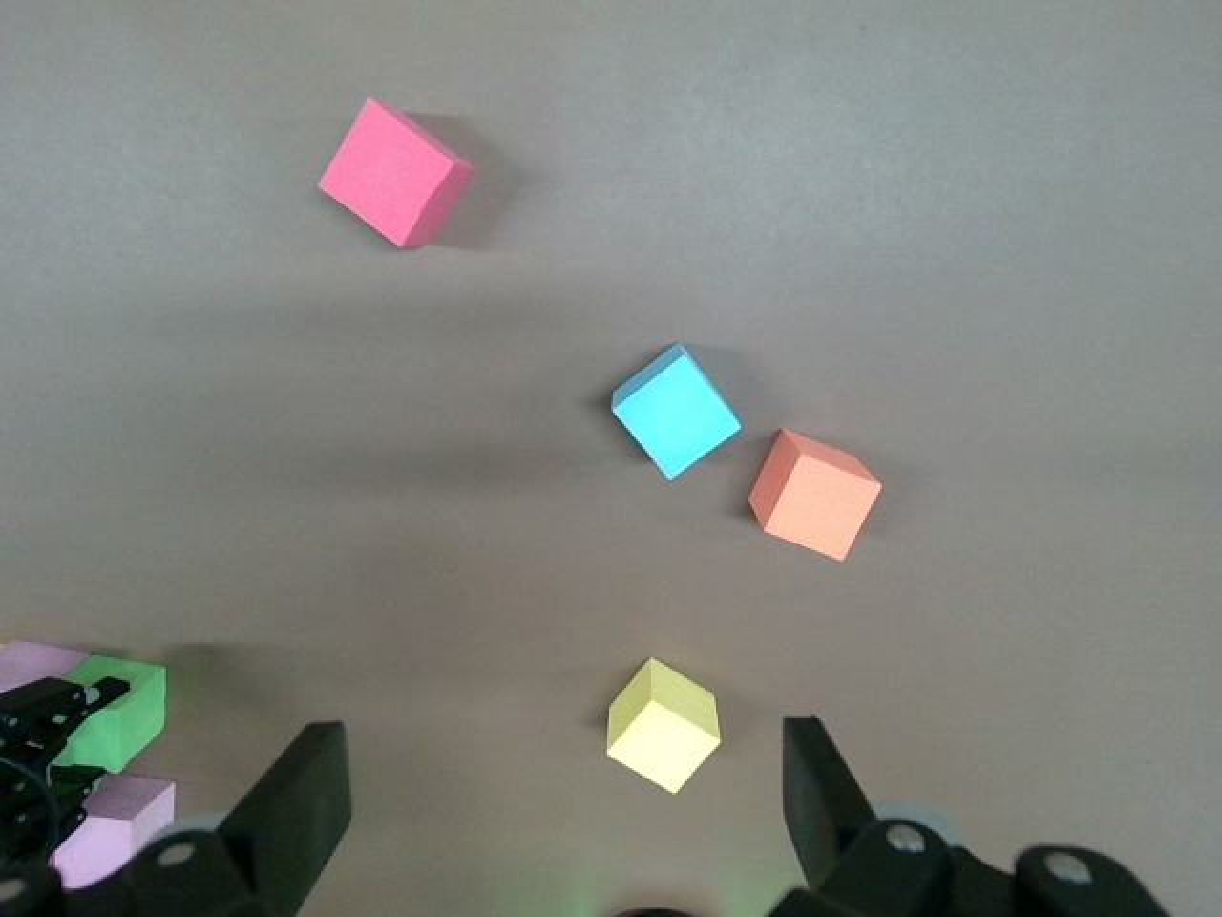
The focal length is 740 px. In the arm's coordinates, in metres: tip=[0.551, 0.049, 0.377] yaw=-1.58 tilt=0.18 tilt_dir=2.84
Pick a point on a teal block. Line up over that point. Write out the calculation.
Teal block: pixel (669, 405)
Spot straight below the gripper: (619, 409)
Error right in the picture ~ 0.032 m
Error up in the picture ~ 0.002 m
Picture right, in the arm's axes = (cos(yaw), sin(yaw)) = (cos(-1.58), sin(-1.58)) = (-0.009, -1.000)
Picture up, in the arm's axes = (-sin(yaw), cos(yaw)) = (1.000, -0.009)
Move = error right * picture right + error up * picture up = 0.032 * (-0.009, -1.000) + 0.002 * (1.000, -0.009) = (0.002, -0.032) m
Target = tip + move = (0.551, 0.049) + (0.002, -0.032) = (0.553, 0.017) m
Length of the move = sqrt(0.002**2 + (-0.032)**2) = 0.032 m
Lined up before the move (within 0.02 m)? 0.032 >= 0.02, so no
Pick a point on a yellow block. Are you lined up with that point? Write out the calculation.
Yellow block: pixel (663, 734)
Spot straight below the gripper: (619, 409)
Error right in the picture ~ 0.030 m
Error up in the picture ~ -0.246 m
Picture right, in the arm's axes = (cos(yaw), sin(yaw)) = (cos(-1.58), sin(-1.58)) = (-0.009, -1.000)
Picture up, in the arm's axes = (-sin(yaw), cos(yaw)) = (1.000, -0.009)
Move = error right * picture right + error up * picture up = 0.030 * (-0.009, -1.000) + (-0.246) * (1.000, -0.009) = (-0.246, -0.028) m
Target = tip + move = (0.551, 0.049) + (-0.246, -0.028) = (0.305, 0.021) m
Length of the move = sqrt((-0.246)**2 + (-0.028)**2) = 0.248 m
Lined up (within 0.02 m)? 0.248 >= 0.02, so no
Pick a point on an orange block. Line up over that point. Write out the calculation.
Orange block: pixel (812, 495)
Spot straight below the gripper: (619, 409)
Error right in the picture ~ 0.126 m
Error up in the picture ~ -0.057 m
Picture right, in the arm's axes = (cos(yaw), sin(yaw)) = (cos(-1.58), sin(-1.58)) = (-0.009, -1.000)
Picture up, in the arm's axes = (-sin(yaw), cos(yaw)) = (1.000, -0.009)
Move = error right * picture right + error up * picture up = 0.126 * (-0.009, -1.000) + (-0.057) * (1.000, -0.009) = (-0.058, -0.125) m
Target = tip + move = (0.551, 0.049) + (-0.058, -0.125) = (0.493, -0.076) m
Length of the move = sqrt((-0.058)**2 + (-0.125)**2) = 0.138 m
Lined up before the move (within 0.02 m)? 0.138 >= 0.02, so no
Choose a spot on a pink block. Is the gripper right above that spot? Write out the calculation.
Pink block: pixel (392, 172)
Spot straight below the gripper: (619, 409)
Error right in the picture ~ -0.131 m
Error up in the picture ~ 0.144 m
Picture right, in the arm's axes = (cos(yaw), sin(yaw)) = (cos(-1.58), sin(-1.58)) = (-0.009, -1.000)
Picture up, in the arm's axes = (-sin(yaw), cos(yaw)) = (1.000, -0.009)
Move = error right * picture right + error up * picture up = -0.131 * (-0.009, -1.000) + 0.144 * (1.000, -0.009) = (0.145, 0.130) m
Target = tip + move = (0.551, 0.049) + (0.145, 0.130) = (0.696, 0.179) m
Length of the move = sqrt(0.145**2 + 0.130**2) = 0.195 m
Lined up (within 0.02 m)? 0.195 >= 0.02, so no
